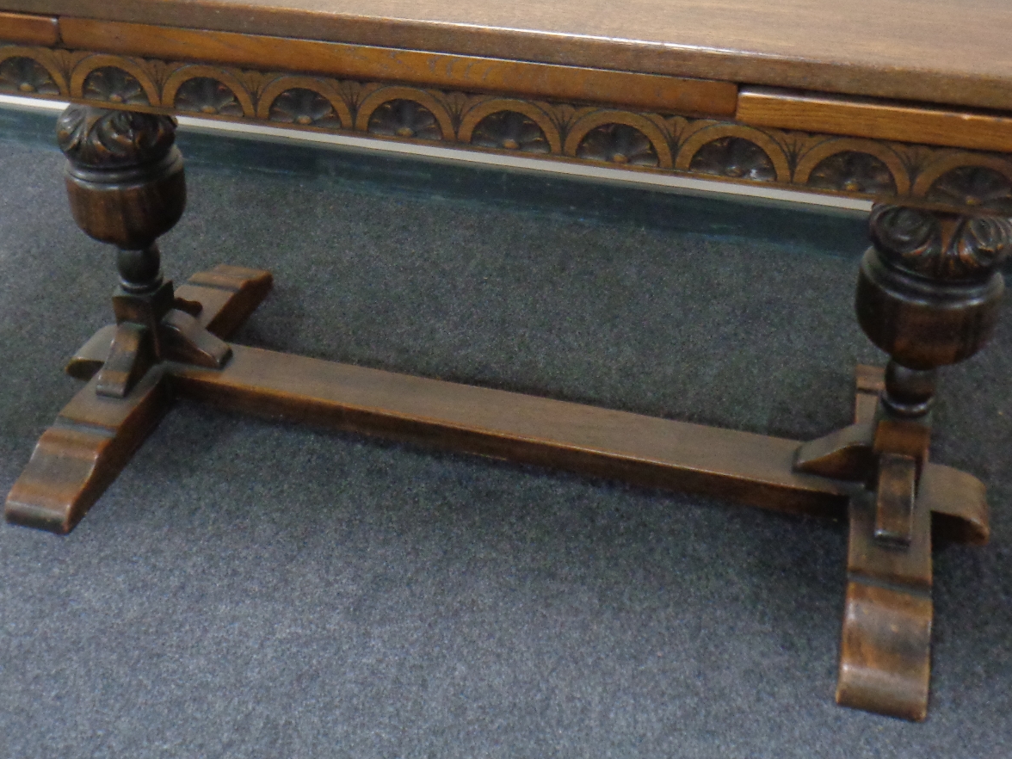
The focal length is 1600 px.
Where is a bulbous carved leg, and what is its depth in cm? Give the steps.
Location: (890, 509)
Edges: (869, 706), (936, 215)
Apparent size = sqrt((936 - 869)^2 + (706 - 215)^2) = 496 px
Real size ≈ 48.0 cm
Depth = focal length * real size / apparent size = 1600 * 48.0 / 496 = 154.8 cm
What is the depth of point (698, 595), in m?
1.666
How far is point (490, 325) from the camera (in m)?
2.114
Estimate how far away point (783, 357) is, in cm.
204.8
